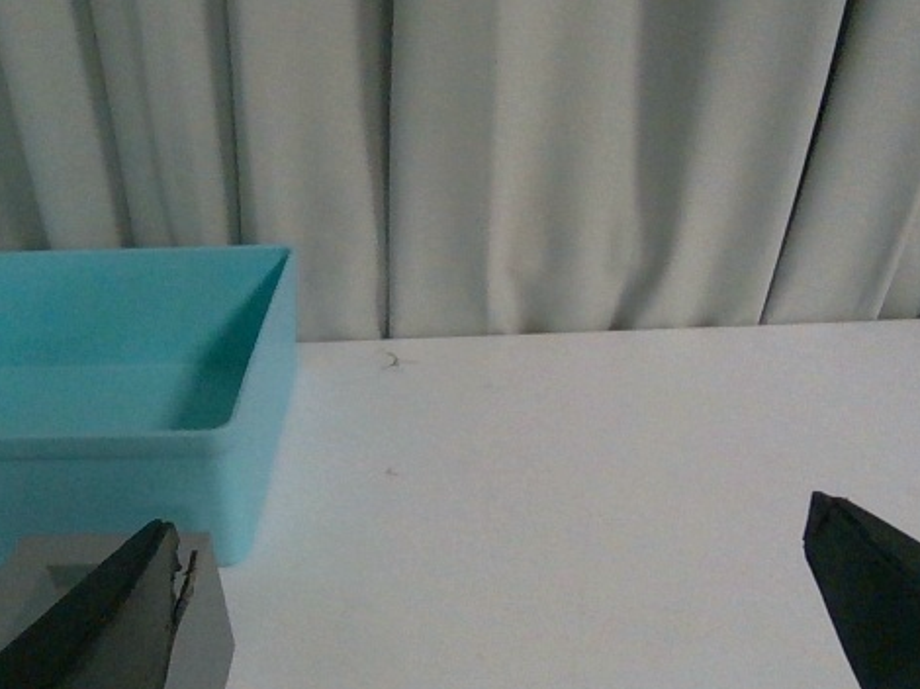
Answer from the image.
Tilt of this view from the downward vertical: 59°
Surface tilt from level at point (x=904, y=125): 83°
